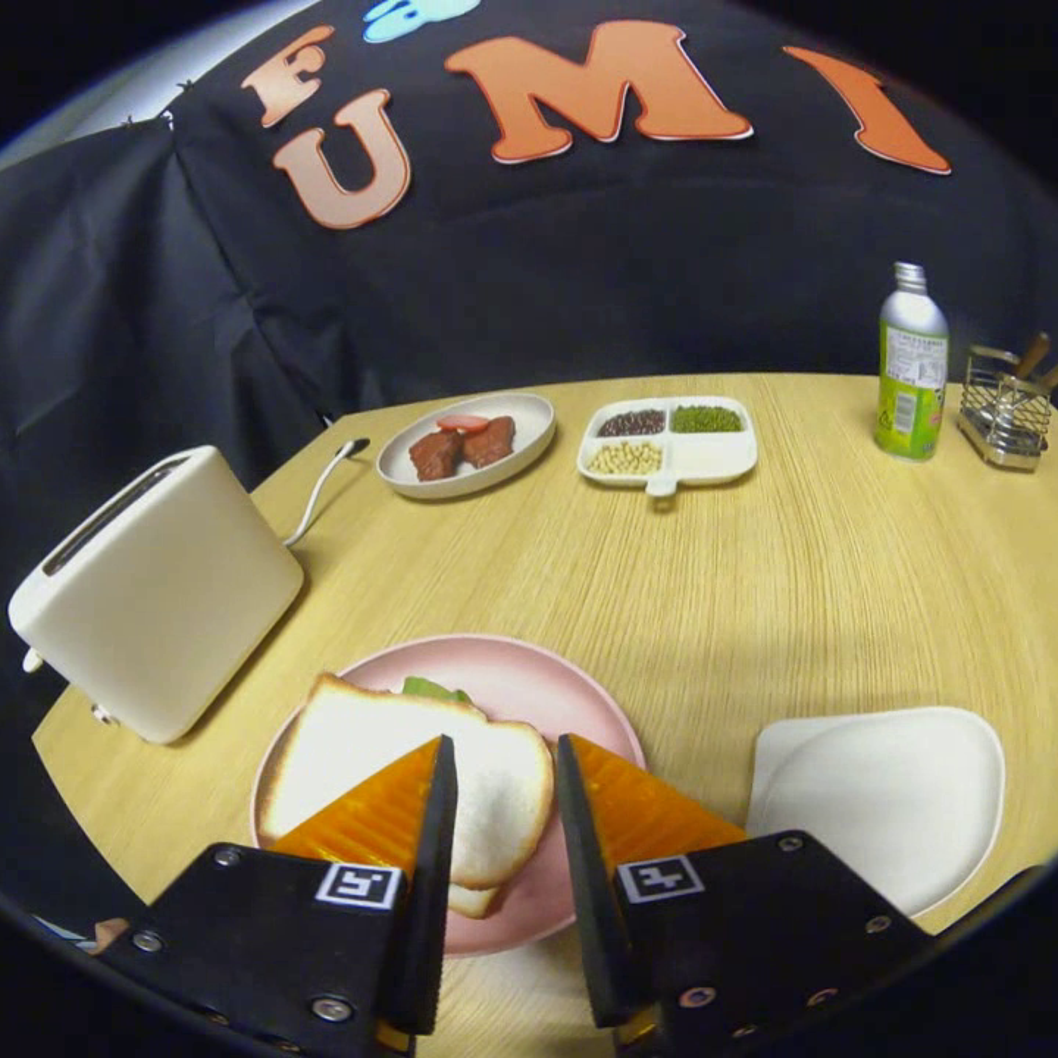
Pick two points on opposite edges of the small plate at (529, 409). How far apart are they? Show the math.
True span ≈ 20.8 cm
Edges: (384, 478), (554, 413)
Span in the image = √((554 - 384)² + (478 - 413)²) = 182 px
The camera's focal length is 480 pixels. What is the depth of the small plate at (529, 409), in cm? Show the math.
Depth = focal length × true span / span in the image = 480 × 20.8 / 182 = 54.9 cm
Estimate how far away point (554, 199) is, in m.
0.508
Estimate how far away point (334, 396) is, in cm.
103.6
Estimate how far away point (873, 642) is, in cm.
20.8
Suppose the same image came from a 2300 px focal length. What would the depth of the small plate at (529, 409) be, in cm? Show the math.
Depth = focal length × true span / span in the image = 2300 × 20.8 / 182 = 262.9 cm
